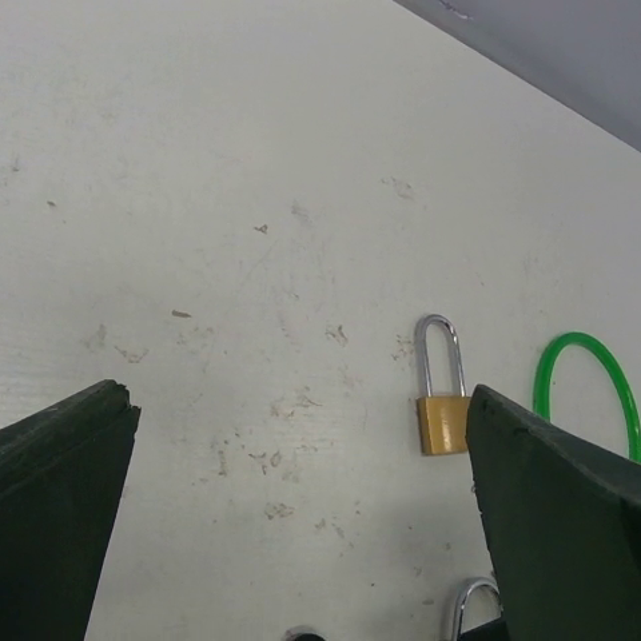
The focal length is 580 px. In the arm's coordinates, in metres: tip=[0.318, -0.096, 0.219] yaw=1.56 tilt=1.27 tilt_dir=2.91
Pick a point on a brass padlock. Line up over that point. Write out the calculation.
Brass padlock: pixel (441, 410)
Spot straight below the gripper: (80, 454)
Offset right in the image ~ 0.264 m
Offset up in the image ~ 0.051 m
Image right, in the arm's axes = (cos(yaw), sin(yaw)) = (cos(1.56), sin(1.56)) = (0.011, 1.000)
Image up, in the arm's axes = (-sin(yaw), cos(yaw)) = (-1.000, 0.011)
Move = offset right * image right + offset up * image up = 0.264 * (0.011, 1.000) + 0.051 * (-1.000, 0.011) = (-0.048, 0.265) m
Target = tip + move = (0.318, -0.096) + (-0.048, 0.265) = (0.270, 0.169) m
Distance to move = sqrt((-0.048)**2 + 0.265**2) = 0.269 m
Lined up before moving (within 0.02 m)? 0.269 >= 0.02, so no
